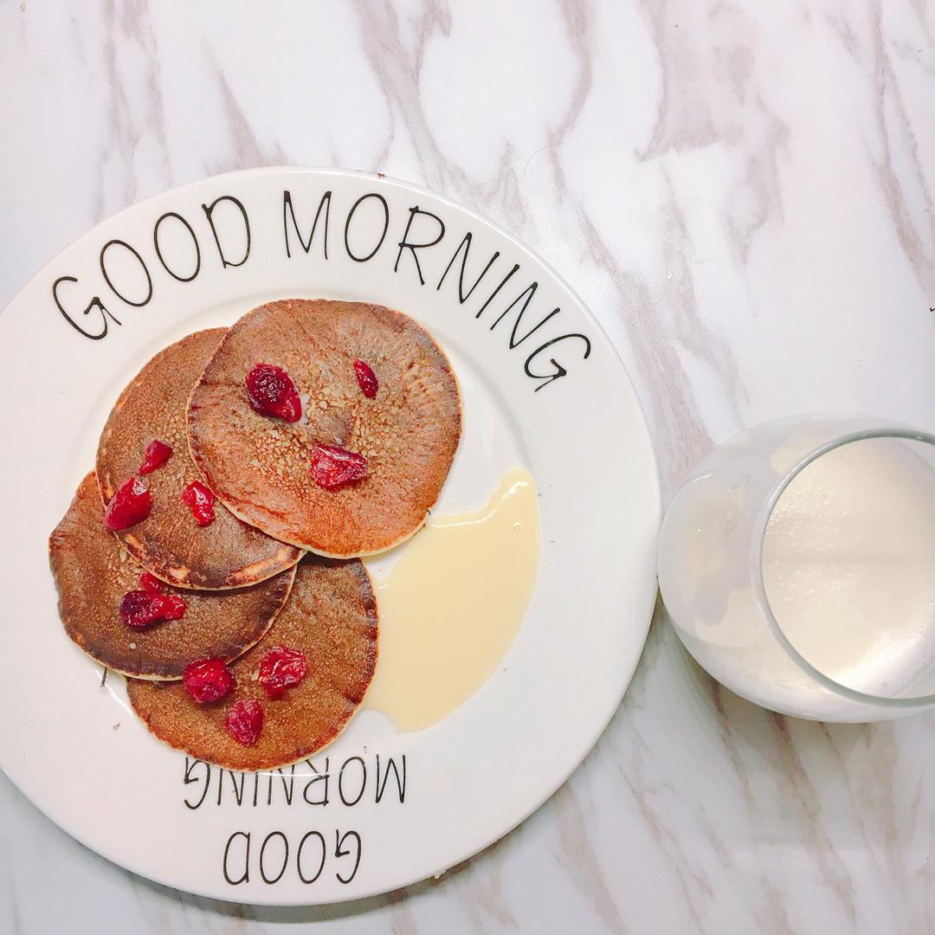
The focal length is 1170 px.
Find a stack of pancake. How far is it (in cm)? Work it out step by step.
Location: (255, 524)
Edges: (158, 737), (357, 303)
Size in pixels = √((357 - 158)² + (737 - 303)²) = 477 px
True size ≈ 15.6 cm
Depth = focal length × true size / size in pixels = 1170 × 15.6 / 477 = 38.3 cm
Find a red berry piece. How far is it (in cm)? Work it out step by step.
Location: (150, 608)
Edges: (119, 610), (186, 605)
Size in pixels = √((186 - 119)² + (610 - 605)²) = 67 px
True size ≈ 2.2 cm
Depth = focal length × true size / size in pixels = 1170 × 2.2 / 67 = 38.4 cm
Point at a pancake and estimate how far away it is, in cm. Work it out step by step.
Location: (328, 419)
Edges: (190, 402), (455, 445)
Size in pixels = √((455 - 190)² + (445 - 402)²) = 268 px
True size ≈ 8.8 cm
Depth = focal length × true size / size in pixels = 1170 × 8.8 / 268 = 38.4 cm
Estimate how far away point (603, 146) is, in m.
0.412
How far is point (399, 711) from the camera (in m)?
0.388
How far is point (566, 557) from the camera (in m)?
0.384
